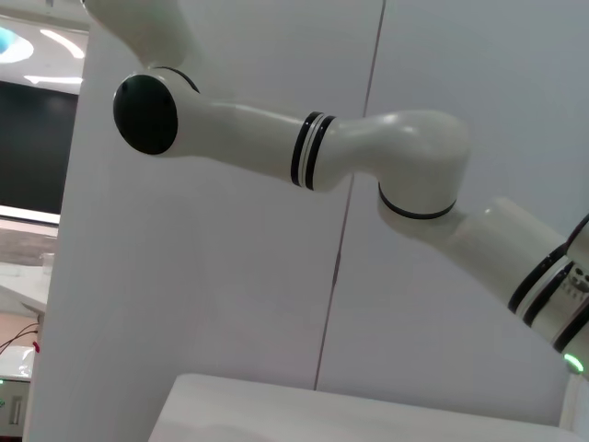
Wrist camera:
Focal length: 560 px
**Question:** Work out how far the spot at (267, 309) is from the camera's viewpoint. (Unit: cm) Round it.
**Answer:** Approximately 79 cm.

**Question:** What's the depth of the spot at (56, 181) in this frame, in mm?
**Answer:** About 3100 mm.

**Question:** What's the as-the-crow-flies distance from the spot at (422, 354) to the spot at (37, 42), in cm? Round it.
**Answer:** ~293 cm

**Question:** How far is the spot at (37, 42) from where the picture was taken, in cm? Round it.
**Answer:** It's roughly 300 cm from the lens.

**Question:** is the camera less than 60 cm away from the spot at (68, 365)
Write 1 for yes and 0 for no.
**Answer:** 0

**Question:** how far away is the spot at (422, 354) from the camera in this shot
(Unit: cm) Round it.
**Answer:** Roughly 81 cm.

